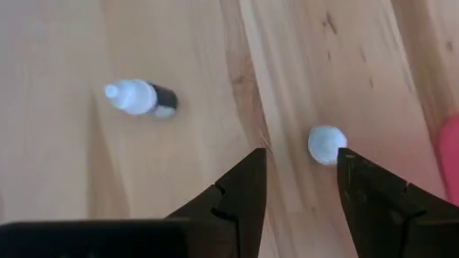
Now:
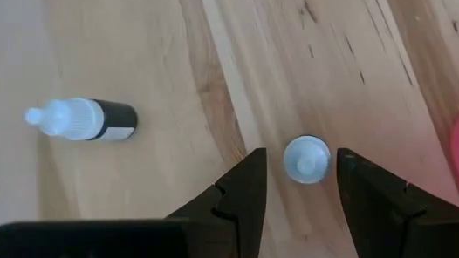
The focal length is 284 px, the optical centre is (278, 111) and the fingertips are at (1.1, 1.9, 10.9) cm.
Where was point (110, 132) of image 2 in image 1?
[157, 111]
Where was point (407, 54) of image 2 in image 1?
[408, 66]
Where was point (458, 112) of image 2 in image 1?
[447, 116]
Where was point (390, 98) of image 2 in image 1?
[392, 101]
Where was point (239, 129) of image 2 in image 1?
[264, 116]
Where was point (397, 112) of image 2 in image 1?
[397, 113]
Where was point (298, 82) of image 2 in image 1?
[316, 81]
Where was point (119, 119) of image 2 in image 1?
[165, 101]
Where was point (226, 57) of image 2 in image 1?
[257, 55]
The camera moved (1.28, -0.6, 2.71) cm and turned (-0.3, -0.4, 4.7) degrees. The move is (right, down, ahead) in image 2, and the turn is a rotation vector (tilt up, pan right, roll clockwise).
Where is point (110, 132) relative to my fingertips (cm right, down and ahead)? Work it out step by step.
Match in image 1: (157, 111)
Lens distortion: small
With the camera's turn undone = (157, 111) rotated by (0.3, 0.4, -4.7) degrees = (160, 119)
Parallax in x = 160 - 110 = 50 px
Pixels from centre = 160 - 278 = -118 px
Depth = (focal length × move right - pixels from centre × move ahead) / parallax = (284 × 1.28 - (-118) × 2.71) / 50 = (363.52 - (-319.78)) / 50 = 683.3 / 50 = 13.7 cm
Right of the camera = (x - centre x) × depth / focal length = (110 - 278) × 13.7 / 284 = -8.1 cm
Down from the camera = (y - centre y) × depth / focal length = (132 - 111) × 13.7 / 284 = 1.0 cm
Offset = (right, down, depth) - fingertips = (-8.1, 1.0, 13.7) - (1.1, 1.9, 10.9) = (-9.2, -0.9, 2.8) cm
Between the fingers? no
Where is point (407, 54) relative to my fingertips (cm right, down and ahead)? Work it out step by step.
Match in image 1: (408, 66)
Lens distortion: small
With the camera's turn undone = (408, 66) rotated by (0.3, 0.4, -4.7) degrees = (406, 54)
Parallax in x = 406 - 407 = -1 px, too small to triangulate
Estimated depth ≈ 13.5 cm
Right of the camera = (x - centre x) × depth / focal length = (407 - 278) × 13.5 / 284 = 6.1 cm
Down from the camera = (y - centre y) × depth / focal length = (54 - 111) × 13.5 / 284 = -2.7 cm
Offset = (right, down, depth) - fingertips = (6.1, -2.7, 13.5) - (1.1, 1.9, 10.9) = (5.0, -4.6, 2.6) cm
Between the fingers? no
